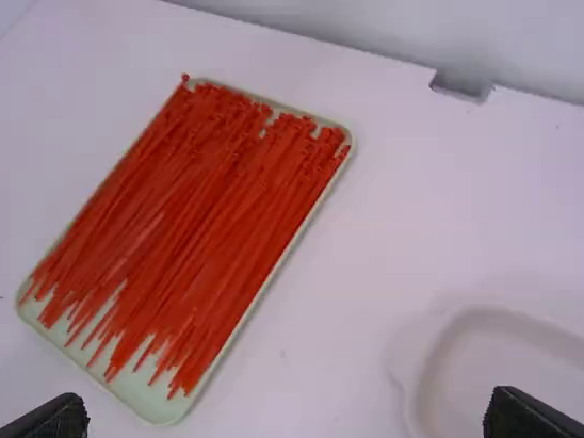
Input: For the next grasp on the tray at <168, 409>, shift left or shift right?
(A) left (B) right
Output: (A)
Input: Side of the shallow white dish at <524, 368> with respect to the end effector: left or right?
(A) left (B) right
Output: (B)
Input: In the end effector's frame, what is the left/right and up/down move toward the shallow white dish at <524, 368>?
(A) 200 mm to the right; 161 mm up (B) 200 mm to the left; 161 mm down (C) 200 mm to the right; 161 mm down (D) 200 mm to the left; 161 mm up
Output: (C)
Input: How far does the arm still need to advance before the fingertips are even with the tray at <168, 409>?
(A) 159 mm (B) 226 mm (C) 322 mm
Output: (B)
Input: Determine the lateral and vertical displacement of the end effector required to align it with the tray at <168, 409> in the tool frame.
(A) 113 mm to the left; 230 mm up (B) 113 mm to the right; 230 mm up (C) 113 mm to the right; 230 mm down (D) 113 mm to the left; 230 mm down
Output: (D)
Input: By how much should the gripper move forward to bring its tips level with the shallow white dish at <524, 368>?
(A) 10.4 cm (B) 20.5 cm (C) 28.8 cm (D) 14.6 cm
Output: (B)
